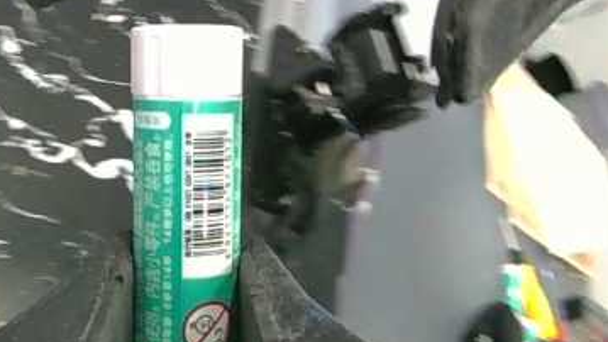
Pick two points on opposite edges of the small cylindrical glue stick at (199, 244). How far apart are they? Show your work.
Real size ≈ 1.8 cm
Edges: (134, 244), (239, 244)
Size in pixels = 239 − 134 = 105 px
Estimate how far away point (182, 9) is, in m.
0.617
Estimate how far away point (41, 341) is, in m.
0.088
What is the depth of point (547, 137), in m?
0.955
